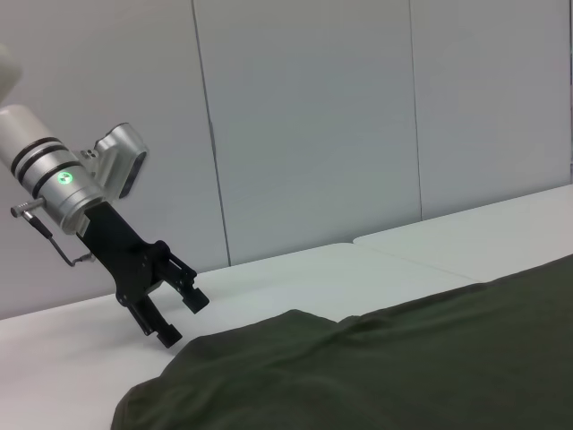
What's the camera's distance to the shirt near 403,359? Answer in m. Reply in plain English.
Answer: Maybe 0.470 m.
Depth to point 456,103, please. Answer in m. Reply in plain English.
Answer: About 1.027 m.
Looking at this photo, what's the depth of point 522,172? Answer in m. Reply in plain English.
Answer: 1.124 m or so.
